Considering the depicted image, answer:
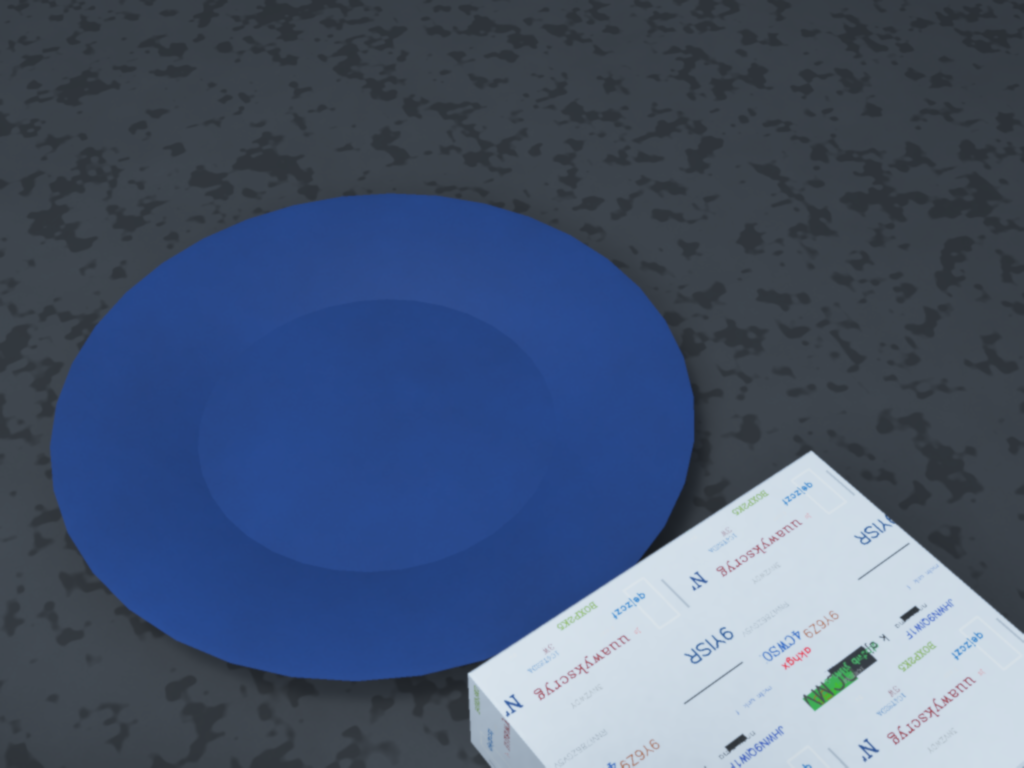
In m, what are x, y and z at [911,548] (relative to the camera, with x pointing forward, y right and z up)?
(0.392, 0.110, -0.045)

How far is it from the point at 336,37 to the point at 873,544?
34.7cm

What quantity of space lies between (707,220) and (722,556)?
186 millimetres

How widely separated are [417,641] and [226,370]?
133mm

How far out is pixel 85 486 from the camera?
0.437 m

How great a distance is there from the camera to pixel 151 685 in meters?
0.406

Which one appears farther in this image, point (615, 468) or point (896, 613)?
point (615, 468)

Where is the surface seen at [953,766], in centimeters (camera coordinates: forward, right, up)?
(34.8, 10.8, -9.3)

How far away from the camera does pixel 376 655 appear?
15.60 inches

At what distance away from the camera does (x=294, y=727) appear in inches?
15.65

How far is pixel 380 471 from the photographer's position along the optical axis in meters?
0.453

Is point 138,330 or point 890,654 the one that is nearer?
point 890,654

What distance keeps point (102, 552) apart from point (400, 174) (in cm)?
20.6

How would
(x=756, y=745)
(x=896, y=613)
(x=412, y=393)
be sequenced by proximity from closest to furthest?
(x=756, y=745), (x=896, y=613), (x=412, y=393)

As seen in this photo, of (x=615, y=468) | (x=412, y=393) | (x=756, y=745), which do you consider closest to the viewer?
(x=756, y=745)

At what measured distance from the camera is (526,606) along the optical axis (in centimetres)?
40.8

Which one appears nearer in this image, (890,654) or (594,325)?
(890,654)

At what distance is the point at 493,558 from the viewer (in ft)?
1.398

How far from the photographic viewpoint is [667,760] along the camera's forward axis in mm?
350

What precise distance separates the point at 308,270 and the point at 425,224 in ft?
0.151

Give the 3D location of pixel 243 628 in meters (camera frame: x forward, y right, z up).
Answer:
(0.403, -0.076, -0.069)

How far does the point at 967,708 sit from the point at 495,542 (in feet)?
0.474

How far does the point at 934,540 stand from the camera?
0.440 metres
